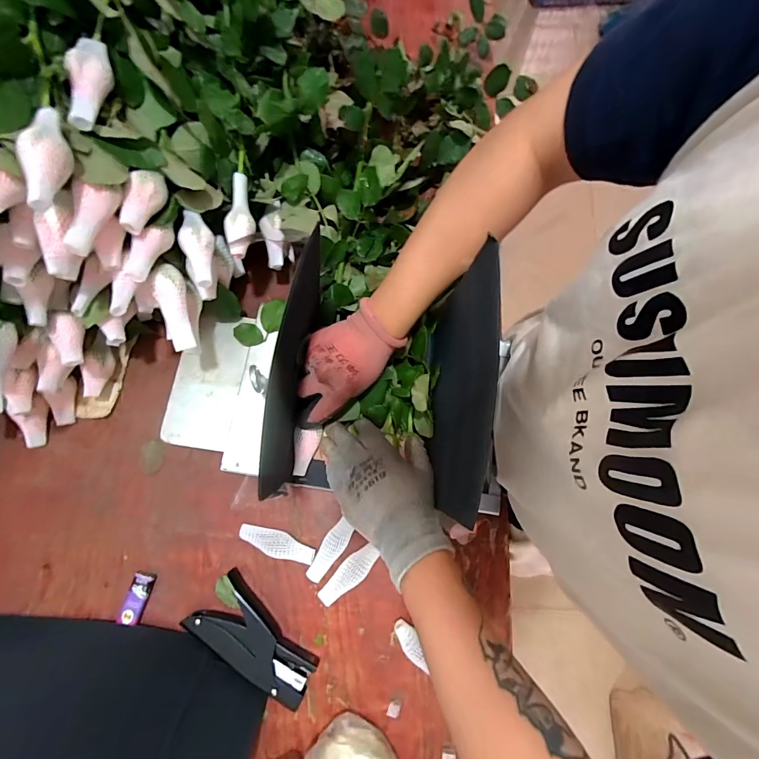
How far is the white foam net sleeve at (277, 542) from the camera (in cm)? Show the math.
Edges: (238, 535), (315, 554)
True size ~ 9.2 cm
Size in pixels = sqrt((315 - 238)**2 + (554 - 535)**2) = 79 px
Focal length ~ 380 px
Distance from the camera = focal length * true size / size in pixels = 380 * 9.2 / 79 = 44.3 cm
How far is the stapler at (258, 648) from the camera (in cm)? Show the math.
Edges: (195, 611), (297, 710)
True size ~ 15.7 cm
Size in pixels = sqrt((297 - 195)**2 + (710 - 611)**2) = 142 px
Distance from the camera = focal length * true size / size in pixels = 380 * 15.7 / 142 = 42.0 cm
